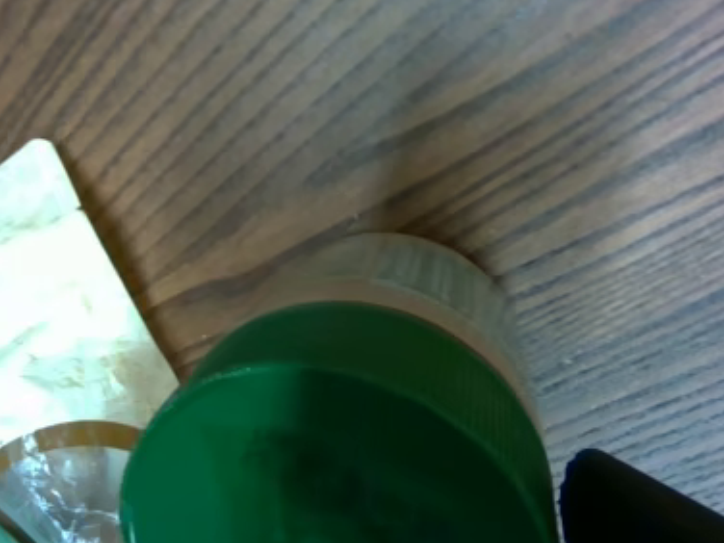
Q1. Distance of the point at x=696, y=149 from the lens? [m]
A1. 0.148

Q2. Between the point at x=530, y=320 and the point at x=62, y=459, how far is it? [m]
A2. 0.124

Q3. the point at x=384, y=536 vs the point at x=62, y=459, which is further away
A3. point at x=62, y=459

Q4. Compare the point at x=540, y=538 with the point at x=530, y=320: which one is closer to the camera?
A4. point at x=540, y=538

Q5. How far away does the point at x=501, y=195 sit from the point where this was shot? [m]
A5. 0.156

